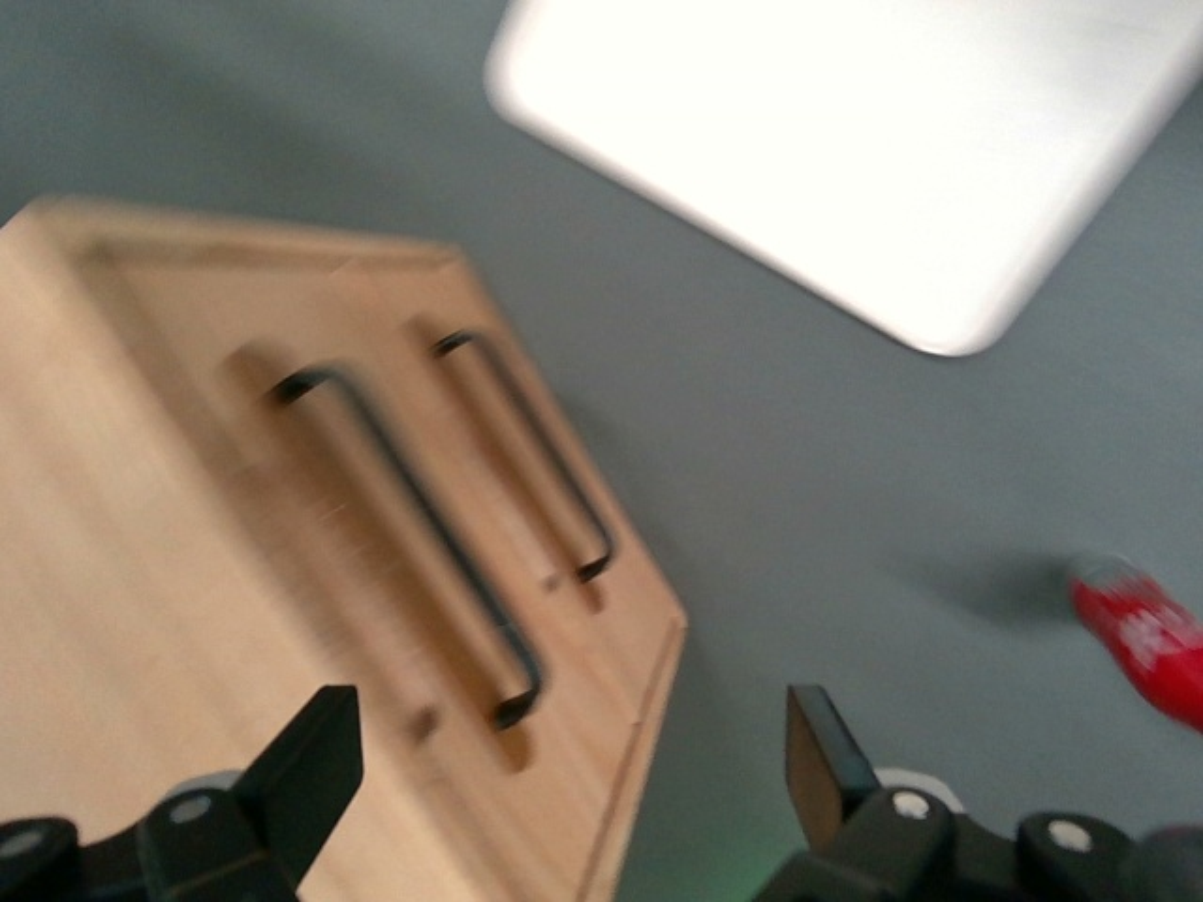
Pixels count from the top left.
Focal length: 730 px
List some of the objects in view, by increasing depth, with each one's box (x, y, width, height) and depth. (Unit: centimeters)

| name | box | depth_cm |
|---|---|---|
| wooden cabinet | [0, 201, 684, 701] | 25.6 |
| red bottle | [1070, 556, 133, 175] | 42.5 |
| white tray | [487, 0, 716, 355] | 46.3 |

